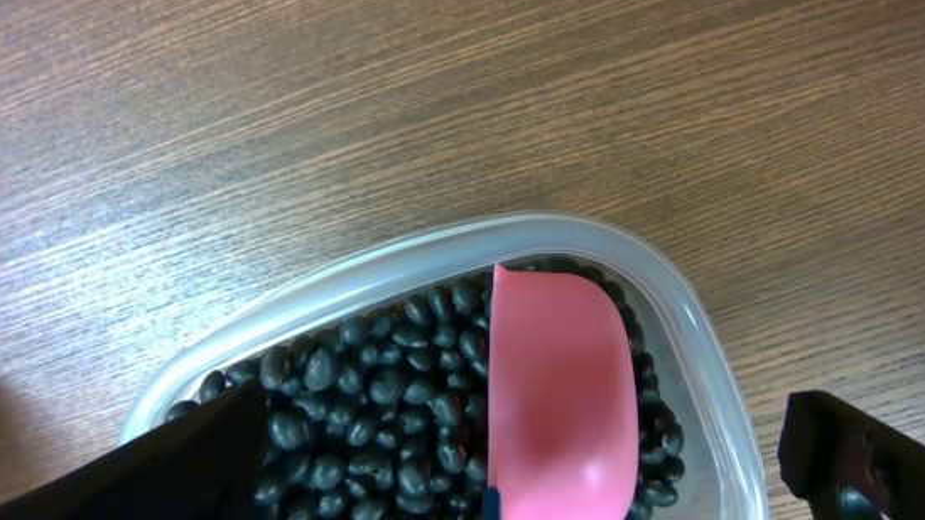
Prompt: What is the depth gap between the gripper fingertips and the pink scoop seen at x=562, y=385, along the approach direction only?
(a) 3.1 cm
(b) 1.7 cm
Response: a

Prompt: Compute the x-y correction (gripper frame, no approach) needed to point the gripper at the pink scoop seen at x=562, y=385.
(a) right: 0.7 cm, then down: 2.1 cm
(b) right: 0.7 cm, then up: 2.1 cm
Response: a

